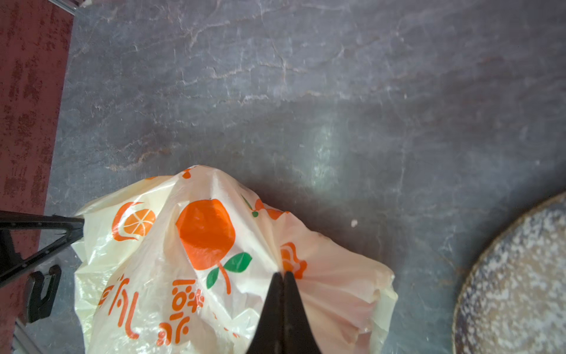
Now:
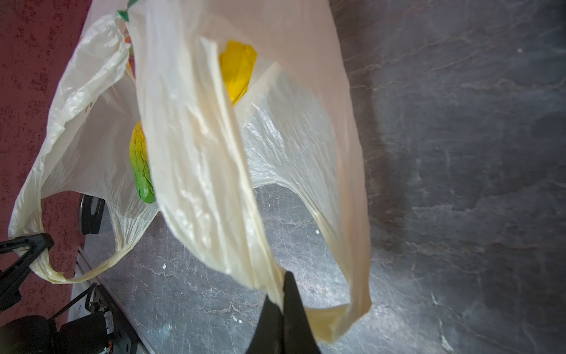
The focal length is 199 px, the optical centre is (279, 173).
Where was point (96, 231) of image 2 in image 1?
[47, 314]
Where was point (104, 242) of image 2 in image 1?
[59, 328]
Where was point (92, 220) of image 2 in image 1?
[42, 306]
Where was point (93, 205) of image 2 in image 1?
[43, 288]
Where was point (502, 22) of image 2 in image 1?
[421, 316]
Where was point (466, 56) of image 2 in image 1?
[400, 326]
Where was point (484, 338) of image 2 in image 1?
out of view
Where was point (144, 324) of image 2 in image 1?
out of view
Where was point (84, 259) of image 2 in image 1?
[26, 337]
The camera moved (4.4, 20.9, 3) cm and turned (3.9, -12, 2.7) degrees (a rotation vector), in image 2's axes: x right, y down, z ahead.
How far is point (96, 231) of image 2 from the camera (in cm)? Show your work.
In image 1: (47, 314)
Lens distortion: small, but non-square pixels can throw off triangulation
Estimated depth ~ 46.8 cm
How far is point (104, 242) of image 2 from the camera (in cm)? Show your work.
In image 1: (59, 328)
Lens distortion: small, but non-square pixels can throw off triangulation
Estimated depth ~ 44.5 cm
